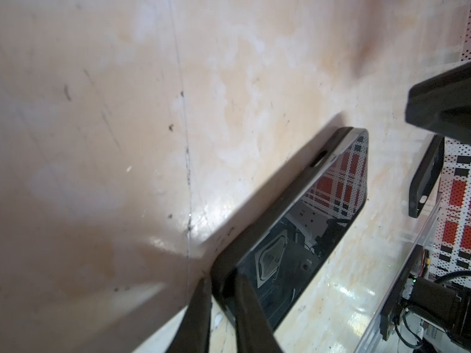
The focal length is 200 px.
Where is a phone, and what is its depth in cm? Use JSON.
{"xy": [282, 249], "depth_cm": 11.3}
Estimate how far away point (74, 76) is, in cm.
5.7
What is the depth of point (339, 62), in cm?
13.6
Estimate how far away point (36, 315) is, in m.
0.062
